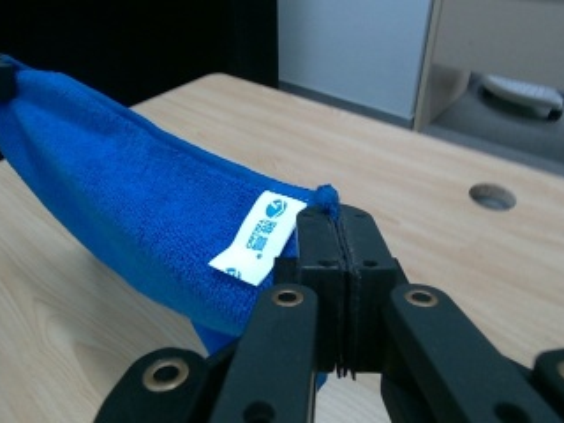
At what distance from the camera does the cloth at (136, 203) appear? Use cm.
19.3
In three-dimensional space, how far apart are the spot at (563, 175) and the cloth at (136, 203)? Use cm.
160.9
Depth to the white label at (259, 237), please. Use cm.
16.6
